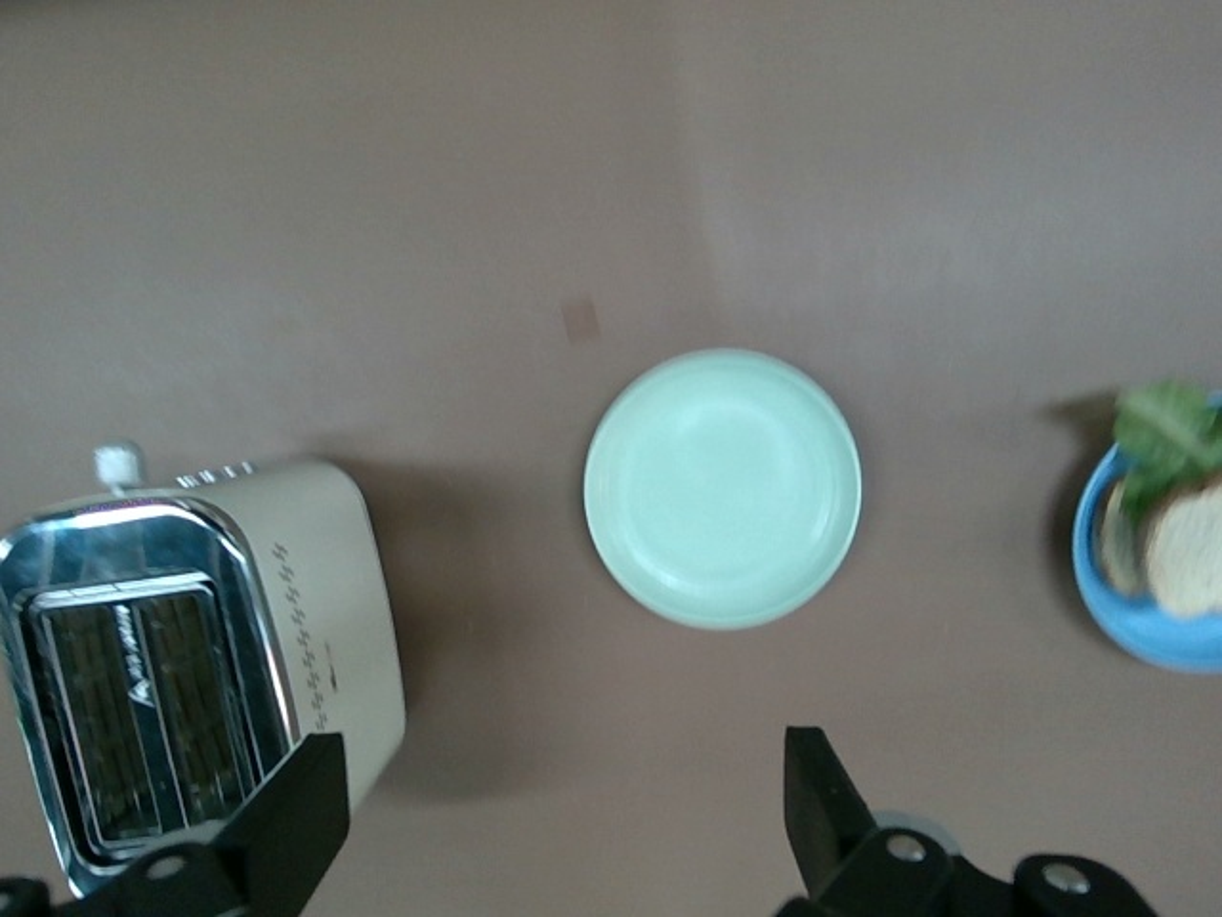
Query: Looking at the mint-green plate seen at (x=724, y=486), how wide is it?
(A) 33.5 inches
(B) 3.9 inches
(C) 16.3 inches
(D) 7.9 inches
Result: D
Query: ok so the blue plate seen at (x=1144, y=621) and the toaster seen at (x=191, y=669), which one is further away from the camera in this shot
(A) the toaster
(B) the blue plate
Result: B
